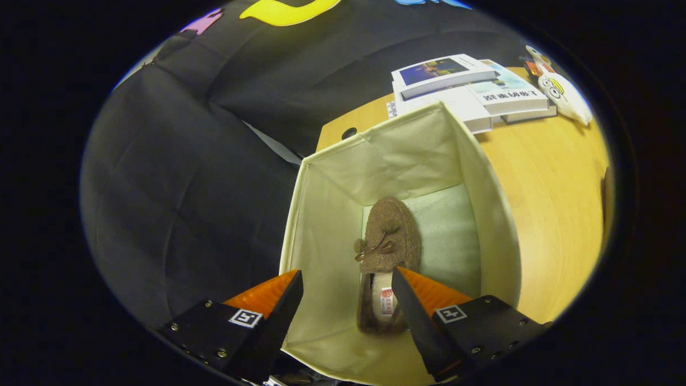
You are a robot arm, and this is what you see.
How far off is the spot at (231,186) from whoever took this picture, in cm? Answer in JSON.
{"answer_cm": 66.1}
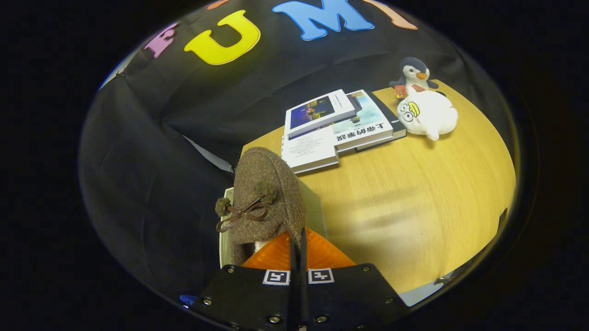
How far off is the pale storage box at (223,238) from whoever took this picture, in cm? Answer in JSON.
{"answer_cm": 26.8}
